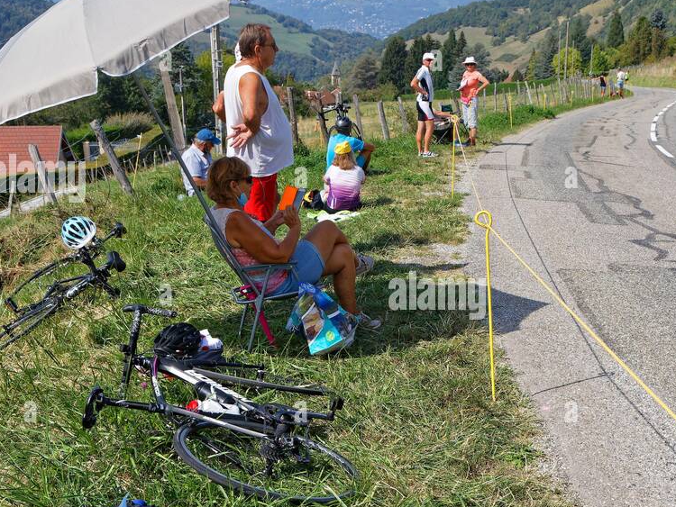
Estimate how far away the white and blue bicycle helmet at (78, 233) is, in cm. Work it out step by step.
Edge pixels: (60, 233), (96, 233)
True size: about 29.5 cm
Size in the image = 96 - 60 = 36 px
Focal length: about 710 px
Distance from the camera = focal length * true size / size in the image = 710 * 29.5 / 36 = 581.8 cm
